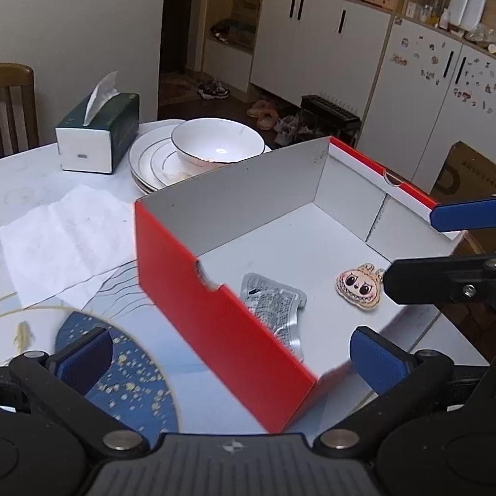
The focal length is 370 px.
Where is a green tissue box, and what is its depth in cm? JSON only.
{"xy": [97, 134], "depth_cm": 47.0}
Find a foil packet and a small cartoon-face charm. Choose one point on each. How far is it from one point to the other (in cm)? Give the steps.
Foil packet: pixel (275, 308), depth ≈ 35.1 cm
Small cartoon-face charm: pixel (359, 283), depth ≈ 37.9 cm
Difference across the image ≈ 9.7 cm
Depth difference = 37.9 - 35.1 = 2.8 cm
Total distance = sqrt(difference across the image^2 + depth difference^2) = sqrt(9.7^2 + 2.8^2) = 10.1 cm
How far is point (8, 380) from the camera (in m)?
0.08
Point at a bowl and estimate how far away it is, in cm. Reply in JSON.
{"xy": [215, 145], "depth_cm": 48.0}
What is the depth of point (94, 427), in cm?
6.3
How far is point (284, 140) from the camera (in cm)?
222.1
